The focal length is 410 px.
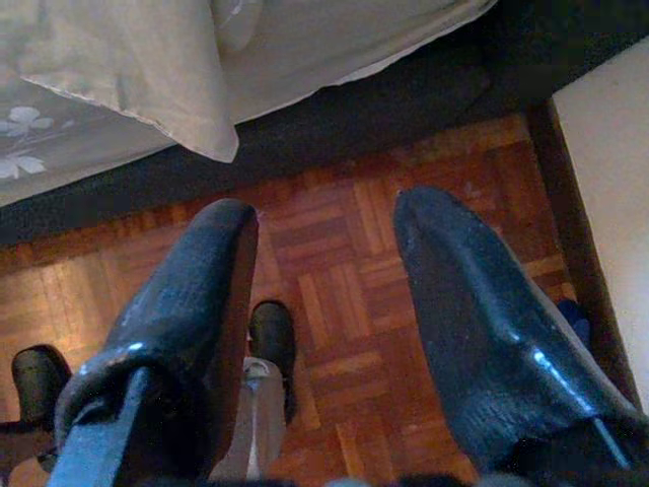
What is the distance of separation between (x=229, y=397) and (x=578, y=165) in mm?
755

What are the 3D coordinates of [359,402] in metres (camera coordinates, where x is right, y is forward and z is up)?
(0.068, 0.757, -0.306)

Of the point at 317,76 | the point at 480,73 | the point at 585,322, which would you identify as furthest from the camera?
the point at 585,322

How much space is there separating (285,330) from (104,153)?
0.435 metres

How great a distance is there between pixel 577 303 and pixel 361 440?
495 millimetres

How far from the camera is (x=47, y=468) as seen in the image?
0.609 metres

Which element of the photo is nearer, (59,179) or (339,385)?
(59,179)

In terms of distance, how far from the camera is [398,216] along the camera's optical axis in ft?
0.325

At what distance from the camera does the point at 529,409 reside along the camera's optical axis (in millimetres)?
56

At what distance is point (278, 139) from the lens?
0.476 metres

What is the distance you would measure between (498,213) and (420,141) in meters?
0.203

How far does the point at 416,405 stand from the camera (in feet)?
2.497

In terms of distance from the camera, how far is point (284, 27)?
0.297 meters

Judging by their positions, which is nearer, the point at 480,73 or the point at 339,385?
the point at 480,73

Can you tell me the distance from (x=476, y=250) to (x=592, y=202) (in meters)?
0.736

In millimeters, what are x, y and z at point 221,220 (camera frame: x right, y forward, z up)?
(-20, 79, 4)

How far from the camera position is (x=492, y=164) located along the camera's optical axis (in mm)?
761

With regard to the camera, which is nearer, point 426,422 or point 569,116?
point 569,116

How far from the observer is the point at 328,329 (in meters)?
0.752

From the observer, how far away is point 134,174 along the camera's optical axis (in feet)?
1.514

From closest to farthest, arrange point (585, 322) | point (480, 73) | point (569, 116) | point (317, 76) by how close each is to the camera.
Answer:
1. point (317, 76)
2. point (480, 73)
3. point (569, 116)
4. point (585, 322)

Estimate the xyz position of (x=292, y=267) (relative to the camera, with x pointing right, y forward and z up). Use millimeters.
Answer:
(-57, 746, -52)

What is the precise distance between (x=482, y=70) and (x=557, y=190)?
1.172 ft
